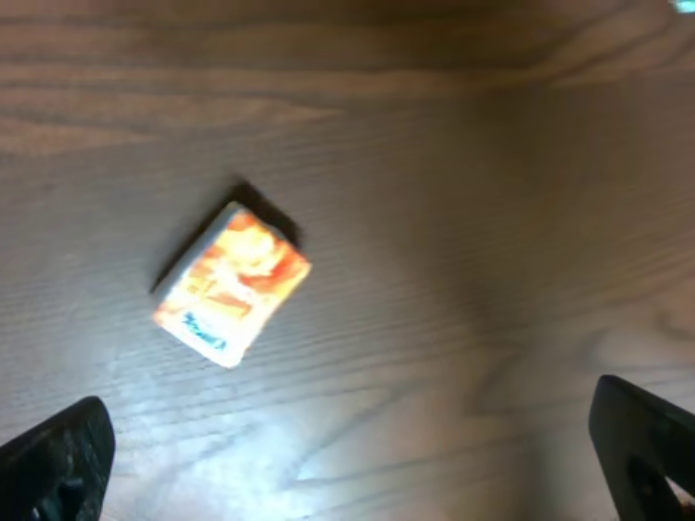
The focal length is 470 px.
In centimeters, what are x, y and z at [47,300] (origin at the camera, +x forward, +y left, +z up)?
(24.6, 16.0, -2.1)

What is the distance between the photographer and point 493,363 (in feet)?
1.104

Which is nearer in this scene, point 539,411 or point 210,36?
point 210,36

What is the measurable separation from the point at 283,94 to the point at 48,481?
0.226 m

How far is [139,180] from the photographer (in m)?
0.248

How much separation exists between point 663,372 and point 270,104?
374 millimetres

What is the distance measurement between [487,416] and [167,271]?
0.802 ft

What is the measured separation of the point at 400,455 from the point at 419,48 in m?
0.267

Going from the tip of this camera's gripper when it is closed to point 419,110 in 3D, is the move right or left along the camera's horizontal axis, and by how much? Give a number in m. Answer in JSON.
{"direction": "right", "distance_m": 0.045}

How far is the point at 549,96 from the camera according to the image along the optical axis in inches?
12.13

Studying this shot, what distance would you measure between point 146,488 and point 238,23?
0.274m

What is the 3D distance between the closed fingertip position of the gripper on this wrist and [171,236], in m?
0.195

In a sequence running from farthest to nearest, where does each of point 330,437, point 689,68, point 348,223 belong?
point 689,68 → point 330,437 → point 348,223

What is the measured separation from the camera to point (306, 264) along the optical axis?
0.258m

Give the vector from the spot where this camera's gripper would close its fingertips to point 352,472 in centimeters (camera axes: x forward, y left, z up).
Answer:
(22.6, -0.5, -11.1)

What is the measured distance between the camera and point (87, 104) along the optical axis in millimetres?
234

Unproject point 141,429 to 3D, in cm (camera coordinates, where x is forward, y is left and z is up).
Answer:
(27.4, 12.2, -10.0)

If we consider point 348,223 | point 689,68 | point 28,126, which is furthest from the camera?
point 689,68

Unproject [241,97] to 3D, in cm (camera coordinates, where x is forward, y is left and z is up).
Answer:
(25.4, 5.8, 8.9)

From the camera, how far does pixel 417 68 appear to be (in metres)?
0.279

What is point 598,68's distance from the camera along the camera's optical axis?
315 mm

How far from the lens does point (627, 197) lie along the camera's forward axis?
0.342m

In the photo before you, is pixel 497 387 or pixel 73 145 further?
pixel 497 387

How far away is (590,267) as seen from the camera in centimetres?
34.5

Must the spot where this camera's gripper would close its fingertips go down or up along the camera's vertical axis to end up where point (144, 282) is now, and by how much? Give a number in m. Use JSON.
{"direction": "up", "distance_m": 0.022}

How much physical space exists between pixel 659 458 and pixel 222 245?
0.658ft

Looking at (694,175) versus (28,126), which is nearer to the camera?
(28,126)
